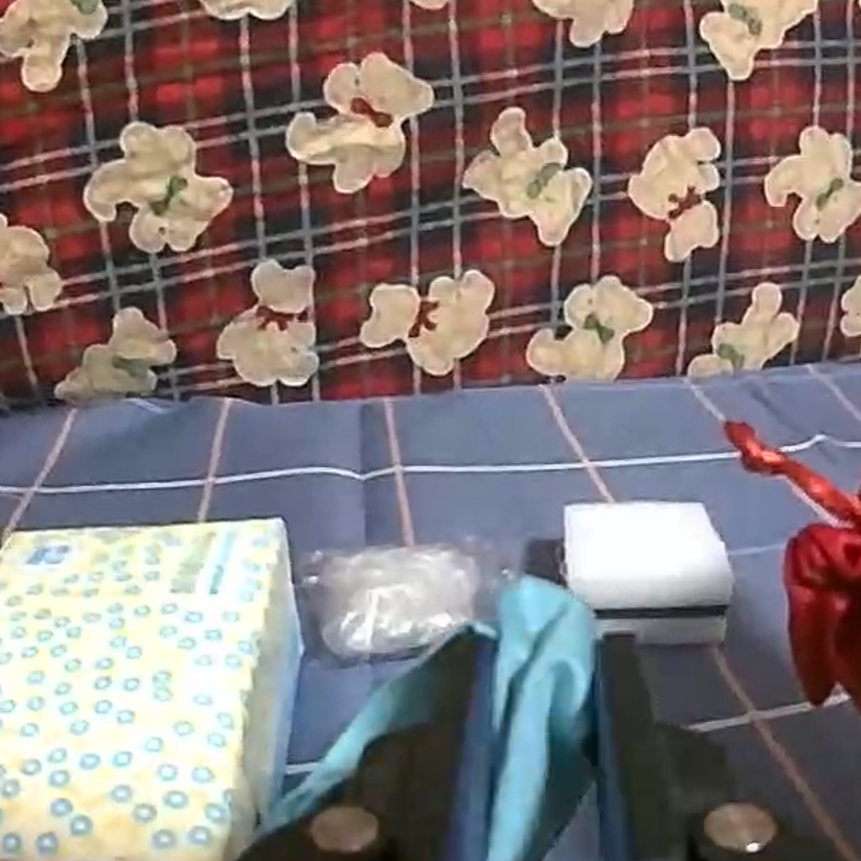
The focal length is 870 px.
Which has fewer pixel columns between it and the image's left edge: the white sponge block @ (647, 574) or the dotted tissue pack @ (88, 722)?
the dotted tissue pack
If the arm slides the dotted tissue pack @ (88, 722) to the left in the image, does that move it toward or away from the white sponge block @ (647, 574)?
away from
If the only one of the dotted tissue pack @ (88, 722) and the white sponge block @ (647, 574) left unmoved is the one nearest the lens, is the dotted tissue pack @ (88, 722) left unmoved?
yes
